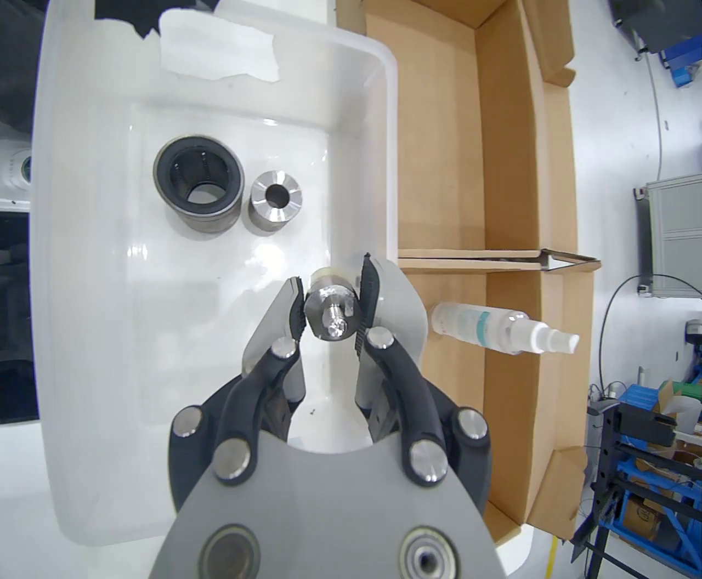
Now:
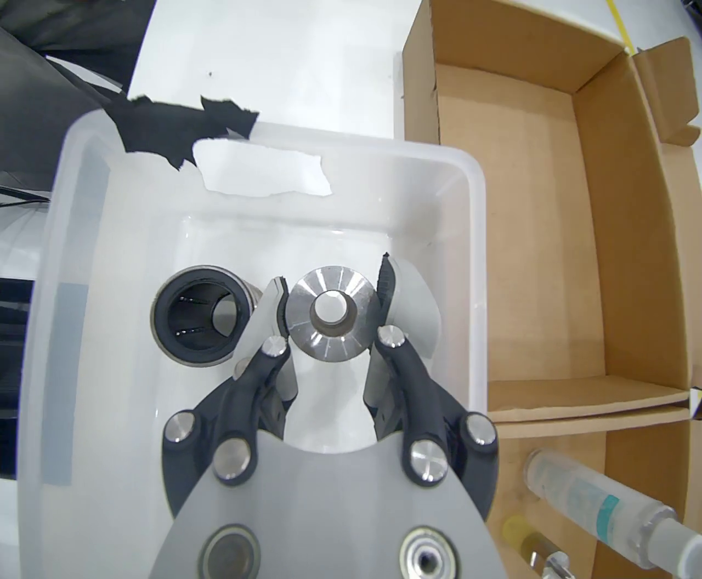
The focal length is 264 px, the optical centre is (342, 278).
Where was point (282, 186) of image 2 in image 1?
[234, 67]
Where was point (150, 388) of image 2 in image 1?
[117, 263]
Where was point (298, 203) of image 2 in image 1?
[246, 90]
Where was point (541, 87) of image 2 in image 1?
[451, 19]
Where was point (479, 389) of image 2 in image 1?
[394, 215]
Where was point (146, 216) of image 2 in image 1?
[94, 96]
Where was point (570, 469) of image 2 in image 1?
[459, 305]
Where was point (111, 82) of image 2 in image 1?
out of view
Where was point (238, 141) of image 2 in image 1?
[204, 13]
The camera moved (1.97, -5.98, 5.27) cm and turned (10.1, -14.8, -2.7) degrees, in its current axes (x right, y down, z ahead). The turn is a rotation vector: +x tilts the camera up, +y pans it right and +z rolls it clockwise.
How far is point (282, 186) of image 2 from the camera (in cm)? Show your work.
Match in image 1: (234, 67)
Lens distortion: too large to triangulate
Depth ≈ 16.4 cm
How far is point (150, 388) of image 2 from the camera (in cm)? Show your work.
Match in image 1: (117, 263)
Lens distortion: too large to triangulate
Depth ≈ 18.5 cm
